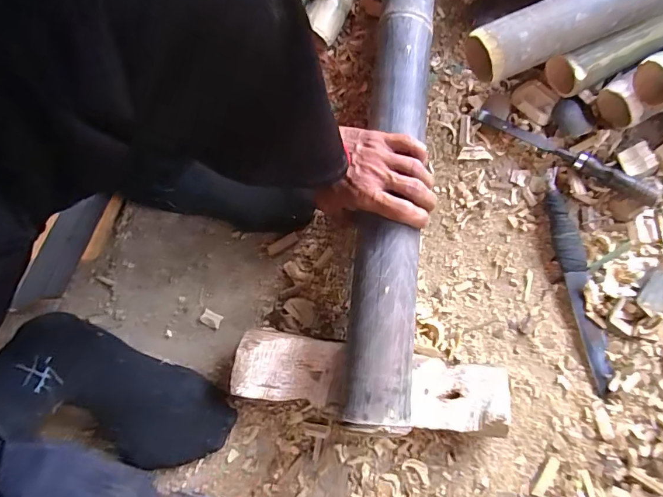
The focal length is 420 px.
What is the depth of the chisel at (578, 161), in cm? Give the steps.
Opposite edges: (474, 114), (660, 202)
Real size ≈ 27.0 cm
Apparent size = √((660 - 474)² + (202 - 114)²) = 206 px
Depth = focal length · real size / apparent size = 420 · 27.0 / 206 = 55.0 cm
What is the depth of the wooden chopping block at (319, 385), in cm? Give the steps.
Opposite edges: (232, 366), (510, 411)
Real size ≈ 32.2 cm
Apparent size = √((510 - 232)² + (411 - 366)²) = 282 px
Depth = focal length · real size / apparent size = 420 · 32.2 / 282 = 48.0 cm
